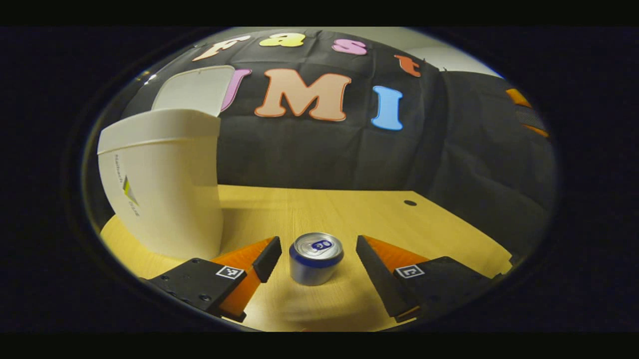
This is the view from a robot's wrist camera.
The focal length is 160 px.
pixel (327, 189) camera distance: 70 cm
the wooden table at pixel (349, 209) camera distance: 50 cm
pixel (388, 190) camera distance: 76 cm
